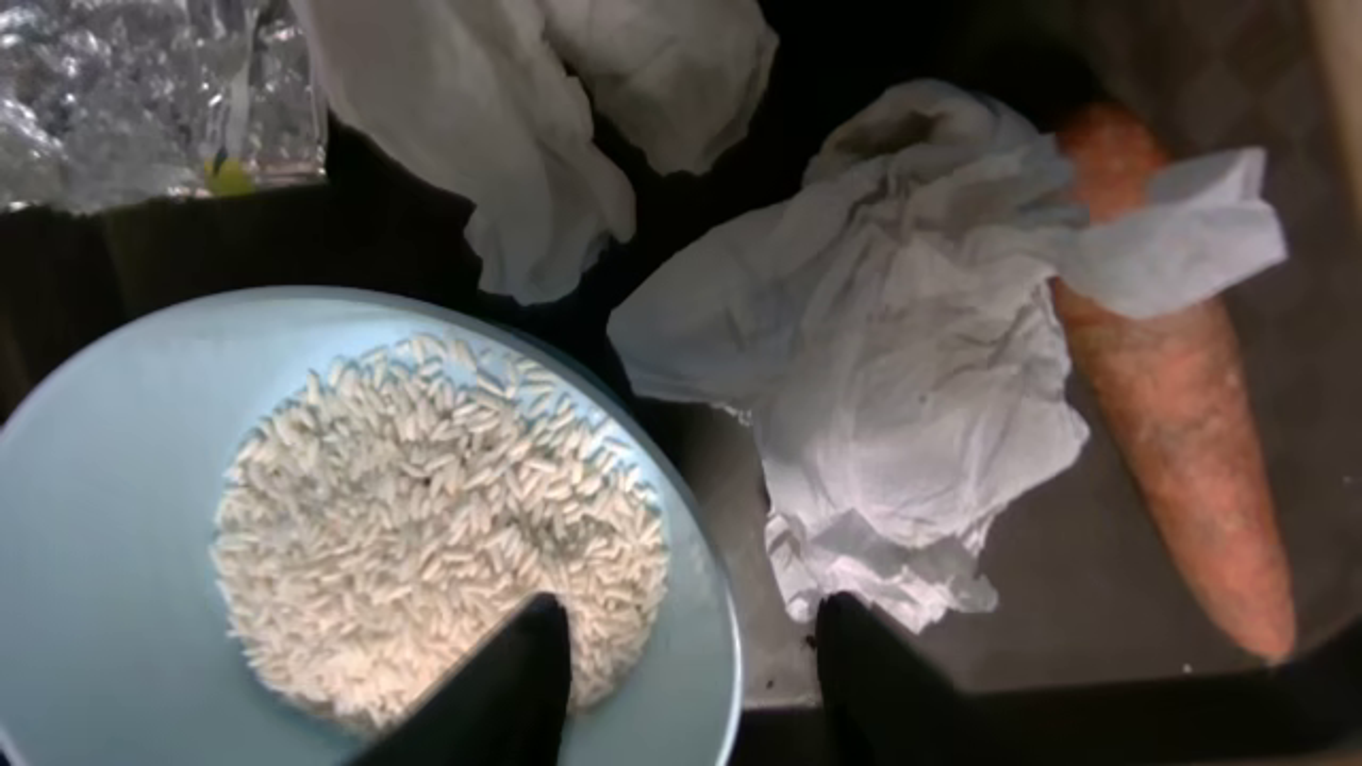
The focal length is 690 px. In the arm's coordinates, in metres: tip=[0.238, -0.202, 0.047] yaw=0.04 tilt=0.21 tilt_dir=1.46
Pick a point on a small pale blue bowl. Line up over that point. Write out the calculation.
Small pale blue bowl: pixel (130, 690)
Going straight down, the gripper lands at: (674, 494)
Error right in the picture: about -0.099 m
Error up in the picture: about -0.030 m
Picture right, in the arm's axes = (cos(yaw), sin(yaw)) = (cos(0.04), sin(0.04)) = (0.999, 0.040)
Picture up, in the arm's axes = (-sin(yaw), cos(yaw)) = (-0.040, 0.999)
Move = error right * picture right + error up * picture up = -0.099 * (0.999, 0.040) + (-0.030) * (-0.040, 0.999) = (-0.098, -0.034) m
New position = tip + move = (0.238, -0.202) + (-0.098, -0.034) = (0.140, -0.236) m
Length of the move = sqrt((-0.098)^2 + (-0.034)^2) = 0.104 m
Lined up already (within 0.02 m)? 0.104 >= 0.02, so no
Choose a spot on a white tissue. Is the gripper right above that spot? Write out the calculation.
White tissue: pixel (848, 315)
Going straight down, the gripper lands at: (674, 494)
Error right in the picture: about 0.026 m
Error up in the picture: about 0.041 m
Picture right, in the arm's axes = (cos(yaw), sin(yaw)) = (cos(0.04), sin(0.04)) = (0.999, 0.040)
Picture up, in the arm's axes = (-sin(yaw), cos(yaw)) = (-0.040, 0.999)
Move = error right * picture right + error up * picture up = 0.026 * (0.999, 0.040) + 0.041 * (-0.040, 0.999) = (0.024, 0.042) m
New position = tip + move = (0.238, -0.202) + (0.024, 0.042) = (0.262, -0.160) m
Length of the move = sqrt(0.024^2 + 0.042^2) = 0.048 m
Lined up (within 0.02 m)? 0.048 >= 0.02, so no
